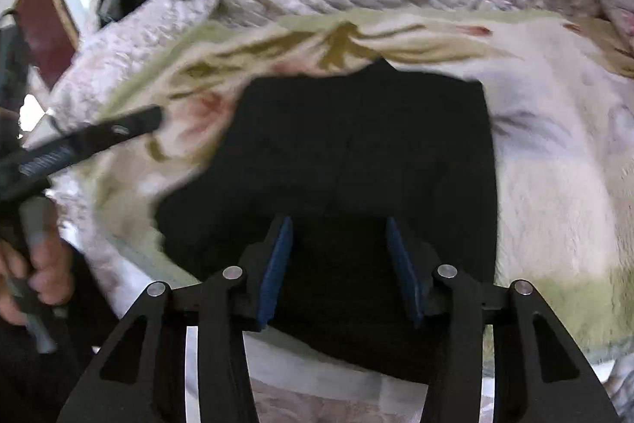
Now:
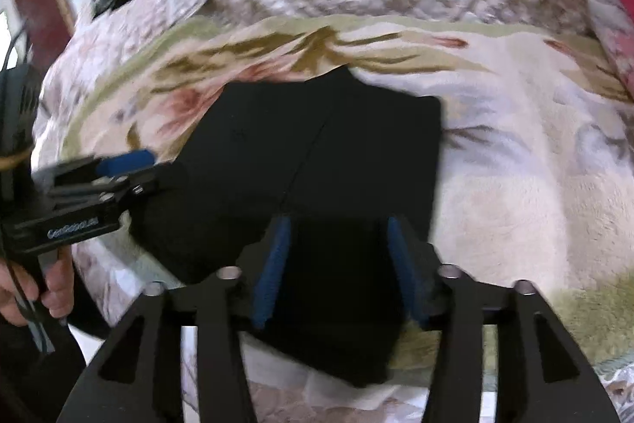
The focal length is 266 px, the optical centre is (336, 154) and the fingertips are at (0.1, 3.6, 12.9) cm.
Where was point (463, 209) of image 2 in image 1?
[519, 193]
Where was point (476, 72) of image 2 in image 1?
[504, 58]
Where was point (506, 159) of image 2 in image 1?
[549, 142]
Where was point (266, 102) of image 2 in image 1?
[295, 96]
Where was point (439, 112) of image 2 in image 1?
[481, 100]
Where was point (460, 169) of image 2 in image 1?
[509, 155]
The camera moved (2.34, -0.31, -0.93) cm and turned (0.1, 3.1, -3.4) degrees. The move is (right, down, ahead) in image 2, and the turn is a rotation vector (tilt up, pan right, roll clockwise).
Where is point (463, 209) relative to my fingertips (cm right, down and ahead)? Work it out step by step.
In image 1: (519, 193)
Lens distortion: too large to triangulate
Depth ≈ 14.4 cm
Right of the camera ≈ 7.6 cm
Down from the camera ≈ 3.3 cm
From the fingertips = (right, down, depth) - fingertips = (7.6, 3.3, 14.4) - (0.1, 3.6, 12.9) = (7.5, -0.3, 1.5) cm
Between the fingers? no
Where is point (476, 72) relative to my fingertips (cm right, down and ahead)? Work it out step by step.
In image 1: (504, 58)
Lens distortion: too large to triangulate
Depth ≈ 24.5 cm
Right of the camera ≈ 14.8 cm
Down from the camera ≈ -8.7 cm
From the fingertips = (right, down, depth) - fingertips = (14.8, -8.7, 24.5) - (0.1, 3.6, 12.9) = (14.7, -12.3, 11.6) cm
Between the fingers? no
